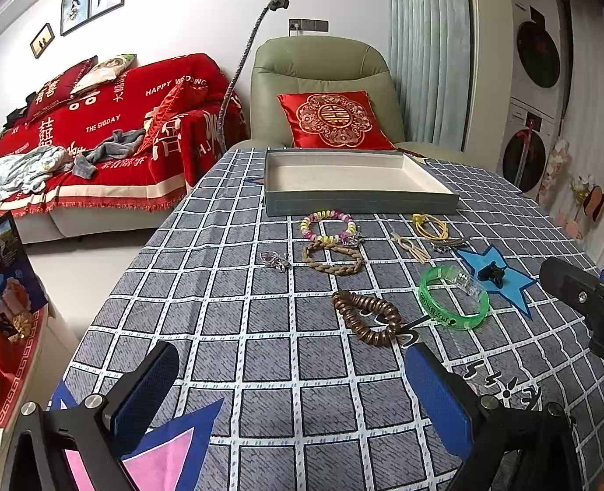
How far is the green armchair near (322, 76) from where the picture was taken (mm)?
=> 1169 millimeters or so.
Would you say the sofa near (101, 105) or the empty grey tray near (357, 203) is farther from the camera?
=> Probably the sofa.
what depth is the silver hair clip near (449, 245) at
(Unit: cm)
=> It's about 30.1 centimeters away.
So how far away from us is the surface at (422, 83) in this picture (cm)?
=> Depth: 113.7 centimeters.
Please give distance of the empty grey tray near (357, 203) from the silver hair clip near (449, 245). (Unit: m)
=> Straight line: 0.132 meters.
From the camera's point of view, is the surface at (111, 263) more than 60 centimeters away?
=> Yes
